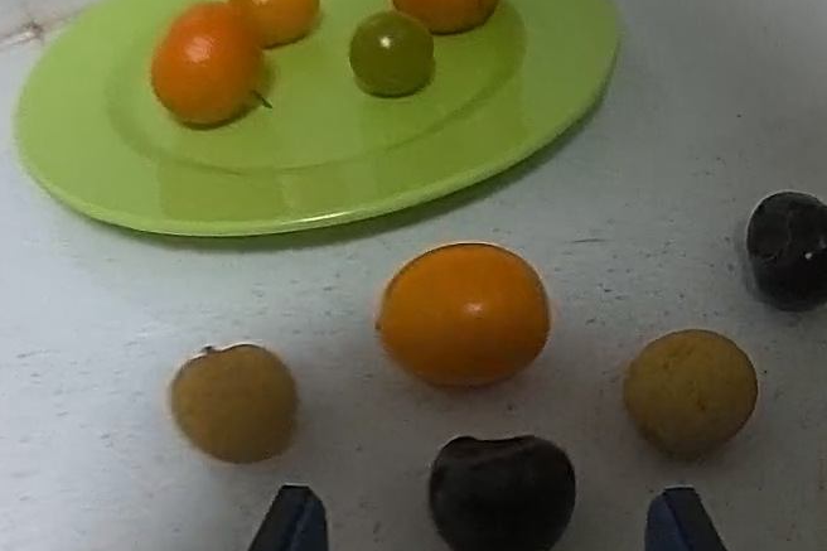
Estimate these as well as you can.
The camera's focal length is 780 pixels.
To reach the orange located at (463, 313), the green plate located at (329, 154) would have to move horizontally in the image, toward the right.
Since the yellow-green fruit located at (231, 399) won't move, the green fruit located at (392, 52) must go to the left in the image to meet it.
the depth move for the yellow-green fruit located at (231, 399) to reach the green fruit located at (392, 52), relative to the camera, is farther
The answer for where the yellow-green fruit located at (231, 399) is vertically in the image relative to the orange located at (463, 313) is down.
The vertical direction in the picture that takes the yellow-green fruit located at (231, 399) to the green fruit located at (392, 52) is up.
